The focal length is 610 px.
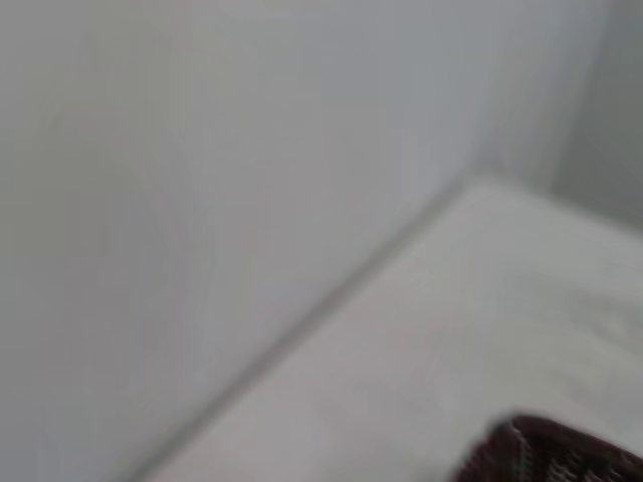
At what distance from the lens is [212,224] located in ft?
1.41

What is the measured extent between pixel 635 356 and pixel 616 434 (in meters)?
0.11

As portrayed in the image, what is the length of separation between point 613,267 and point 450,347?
0.25m

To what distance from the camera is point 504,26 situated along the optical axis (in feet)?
2.19

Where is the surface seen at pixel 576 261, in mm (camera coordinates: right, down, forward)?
(303, 21, 715)

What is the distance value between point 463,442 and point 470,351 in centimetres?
10.5

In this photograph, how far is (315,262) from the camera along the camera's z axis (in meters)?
0.57

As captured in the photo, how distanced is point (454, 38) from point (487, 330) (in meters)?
0.29

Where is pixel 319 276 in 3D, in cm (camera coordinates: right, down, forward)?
(0.5, 3.2, 58.9)

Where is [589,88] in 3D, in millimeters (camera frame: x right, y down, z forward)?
(434, -246, 979)

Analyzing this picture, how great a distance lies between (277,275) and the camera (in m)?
0.53

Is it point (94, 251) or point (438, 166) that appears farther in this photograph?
point (438, 166)

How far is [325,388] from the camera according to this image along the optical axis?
1.792 feet

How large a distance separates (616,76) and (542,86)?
0.18 meters

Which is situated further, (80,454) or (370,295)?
(370,295)

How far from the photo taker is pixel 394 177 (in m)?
0.62

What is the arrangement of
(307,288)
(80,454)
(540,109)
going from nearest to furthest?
(80,454) → (307,288) → (540,109)

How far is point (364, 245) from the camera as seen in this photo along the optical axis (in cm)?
63.6

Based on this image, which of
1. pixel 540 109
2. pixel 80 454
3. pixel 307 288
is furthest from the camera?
pixel 540 109

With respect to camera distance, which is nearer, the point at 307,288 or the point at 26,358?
the point at 26,358

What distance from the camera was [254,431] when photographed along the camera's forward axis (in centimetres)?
50.6

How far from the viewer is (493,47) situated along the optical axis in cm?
67.0

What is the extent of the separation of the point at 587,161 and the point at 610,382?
556mm
